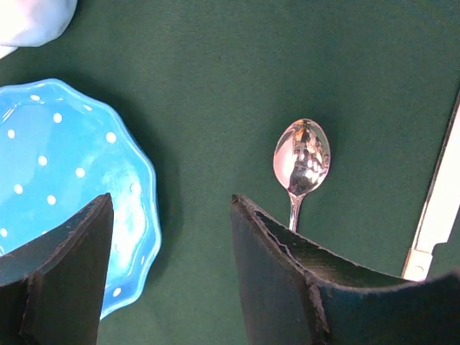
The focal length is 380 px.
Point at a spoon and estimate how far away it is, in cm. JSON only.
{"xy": [303, 145], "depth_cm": 23.3}
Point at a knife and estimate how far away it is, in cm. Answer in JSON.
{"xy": [441, 206], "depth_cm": 22.8}
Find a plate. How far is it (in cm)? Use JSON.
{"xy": [47, 153], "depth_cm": 30.4}
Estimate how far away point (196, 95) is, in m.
0.27
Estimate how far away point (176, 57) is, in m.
0.27
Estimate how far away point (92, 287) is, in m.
0.11
